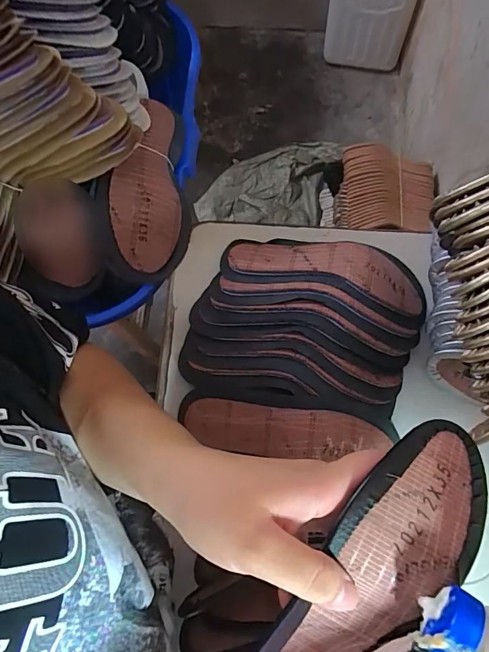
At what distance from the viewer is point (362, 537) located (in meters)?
0.192

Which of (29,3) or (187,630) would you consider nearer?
(187,630)

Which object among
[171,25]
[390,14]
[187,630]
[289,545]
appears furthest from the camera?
[390,14]

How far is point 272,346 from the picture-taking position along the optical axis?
409mm

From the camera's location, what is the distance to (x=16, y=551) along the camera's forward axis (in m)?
0.191

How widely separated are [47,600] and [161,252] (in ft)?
1.150

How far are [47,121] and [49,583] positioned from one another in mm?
362

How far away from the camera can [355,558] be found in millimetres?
191

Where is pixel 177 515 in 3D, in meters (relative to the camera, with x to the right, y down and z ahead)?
(-0.036, 0.104, 0.213)

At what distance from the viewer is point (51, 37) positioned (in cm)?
41.7

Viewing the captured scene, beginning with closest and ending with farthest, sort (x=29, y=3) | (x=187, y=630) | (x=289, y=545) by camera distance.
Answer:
(x=289, y=545) < (x=187, y=630) < (x=29, y=3)

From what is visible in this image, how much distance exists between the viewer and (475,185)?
0.296 meters

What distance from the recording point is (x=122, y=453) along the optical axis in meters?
0.252

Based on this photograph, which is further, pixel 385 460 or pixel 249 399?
pixel 249 399

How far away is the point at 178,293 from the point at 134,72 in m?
0.289

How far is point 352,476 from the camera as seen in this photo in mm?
201

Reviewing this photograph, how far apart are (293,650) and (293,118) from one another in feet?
4.717

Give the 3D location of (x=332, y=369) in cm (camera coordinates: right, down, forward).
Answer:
(8.8, 4.4, 38.8)

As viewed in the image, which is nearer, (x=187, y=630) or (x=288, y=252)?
(x=187, y=630)

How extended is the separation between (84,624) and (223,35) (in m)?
1.790

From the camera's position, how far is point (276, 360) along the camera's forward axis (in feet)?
1.329

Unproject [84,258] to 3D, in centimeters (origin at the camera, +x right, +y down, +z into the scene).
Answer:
(-17.6, -7.3, 46.0)
